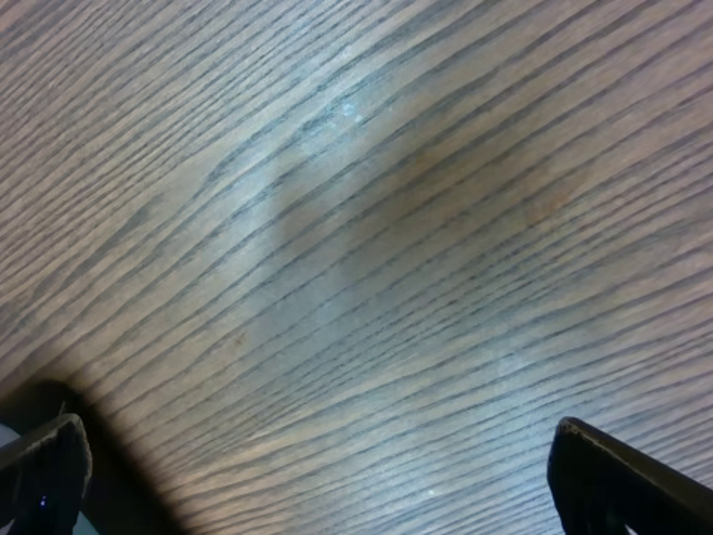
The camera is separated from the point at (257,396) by twenty-three centimetres.
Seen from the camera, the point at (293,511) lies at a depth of twenty-four centimetres.
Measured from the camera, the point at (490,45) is eighteen centimetres away.
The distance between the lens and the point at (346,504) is twenty-four centimetres.
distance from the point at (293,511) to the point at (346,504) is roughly three centimetres
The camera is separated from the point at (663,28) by eighteen centimetres.
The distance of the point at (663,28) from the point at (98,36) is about twenty-one centimetres.
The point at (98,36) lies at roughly eighteen centimetres from the camera.
